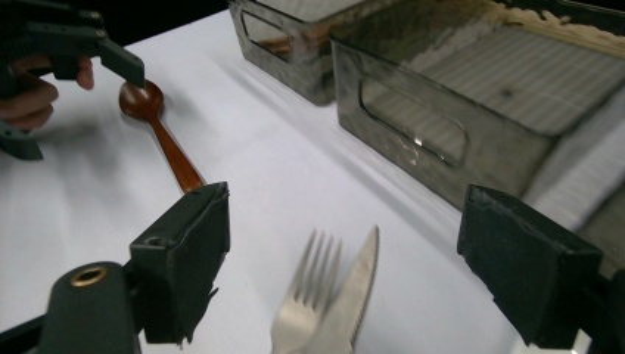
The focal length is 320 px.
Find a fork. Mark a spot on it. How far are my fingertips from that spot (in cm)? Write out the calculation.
Where the fingertips would meet: at (337, 195), depth ≈ 11.2 cm
Fork: at (310, 294), depth ≈ 17.4 cm
Forward = object depth - fingertip depth = 17.4 - 11.2 = 6.2 cm
Right of the fingertips ≈ -1.0 cm
Down from the fingertips ≈ 5.7 cm
Total distance = √(forward² + right² + down²) = √(6.2² + (-1.0)² + 5.7²) = 8.5 cm
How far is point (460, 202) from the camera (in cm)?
19.5
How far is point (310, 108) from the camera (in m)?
0.293
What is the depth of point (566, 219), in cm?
18.7
